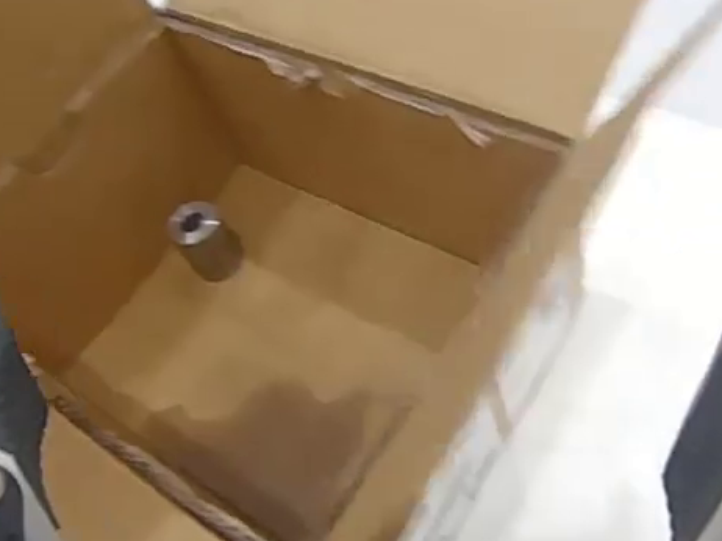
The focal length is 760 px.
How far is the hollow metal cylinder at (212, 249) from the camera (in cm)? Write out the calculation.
Actual size ≈ 6.1 cm
Opposite edges: (180, 208), (232, 274)
Apparent size = √((232 − 180)² + (274 − 208)²) = 84 px
Distance from the camera = focal length × actual size ÷ apparent size = 760 × 6.1 ÷ 84 = 55.2 cm
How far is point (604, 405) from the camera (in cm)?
45.8
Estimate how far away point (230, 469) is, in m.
0.48
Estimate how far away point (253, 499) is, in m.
0.47
